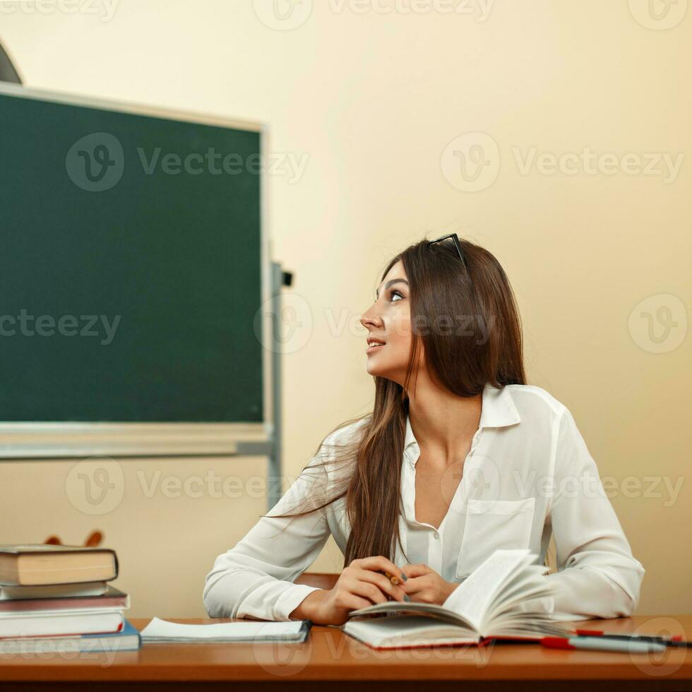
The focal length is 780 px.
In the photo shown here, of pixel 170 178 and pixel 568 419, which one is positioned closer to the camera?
pixel 568 419

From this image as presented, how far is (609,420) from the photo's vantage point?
241 centimetres

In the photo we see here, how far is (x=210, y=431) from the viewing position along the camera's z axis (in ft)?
6.56

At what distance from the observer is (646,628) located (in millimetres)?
1024

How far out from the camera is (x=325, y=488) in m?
1.58

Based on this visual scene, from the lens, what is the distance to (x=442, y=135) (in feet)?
8.19

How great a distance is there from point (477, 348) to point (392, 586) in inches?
23.8

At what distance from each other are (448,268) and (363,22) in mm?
1296

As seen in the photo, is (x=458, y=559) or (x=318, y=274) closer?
(x=458, y=559)

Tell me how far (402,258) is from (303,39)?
3.95 ft

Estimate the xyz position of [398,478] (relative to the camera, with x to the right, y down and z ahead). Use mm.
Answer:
(102, 257, 1521)

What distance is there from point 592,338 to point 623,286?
19 cm

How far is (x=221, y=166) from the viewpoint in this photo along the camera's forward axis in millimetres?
2082

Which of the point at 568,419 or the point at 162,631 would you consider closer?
the point at 162,631

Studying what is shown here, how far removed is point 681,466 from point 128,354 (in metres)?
1.68

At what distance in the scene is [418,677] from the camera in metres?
0.75

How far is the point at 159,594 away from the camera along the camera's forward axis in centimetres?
229

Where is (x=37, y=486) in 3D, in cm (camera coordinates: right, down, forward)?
(-88, 40, 223)

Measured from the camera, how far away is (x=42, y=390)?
5.93 ft

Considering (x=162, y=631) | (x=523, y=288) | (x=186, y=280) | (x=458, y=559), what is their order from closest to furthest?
(x=162, y=631)
(x=458, y=559)
(x=186, y=280)
(x=523, y=288)

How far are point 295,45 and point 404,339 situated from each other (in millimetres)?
1369

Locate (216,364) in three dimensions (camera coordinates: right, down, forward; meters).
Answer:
(-0.33, 0.05, 2.02)

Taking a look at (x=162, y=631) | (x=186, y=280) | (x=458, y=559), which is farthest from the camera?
(x=186, y=280)
